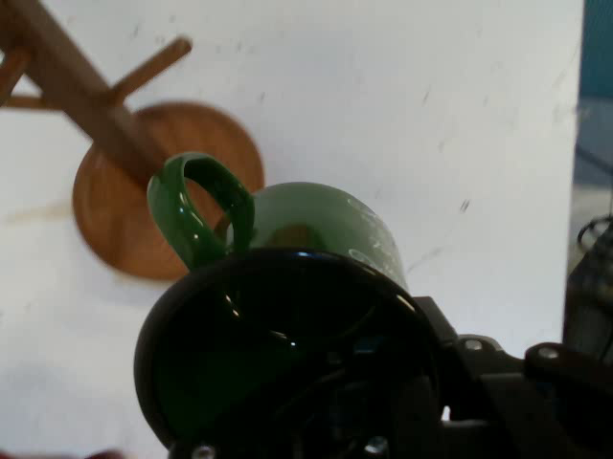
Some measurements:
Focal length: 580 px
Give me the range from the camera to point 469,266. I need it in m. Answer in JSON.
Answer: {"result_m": 0.403}
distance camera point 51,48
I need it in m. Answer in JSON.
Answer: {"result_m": 0.266}
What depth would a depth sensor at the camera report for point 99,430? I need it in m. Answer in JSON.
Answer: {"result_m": 0.406}
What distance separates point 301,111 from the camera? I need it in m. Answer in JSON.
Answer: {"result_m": 0.466}
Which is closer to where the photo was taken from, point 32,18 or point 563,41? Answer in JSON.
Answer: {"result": "point 32,18"}
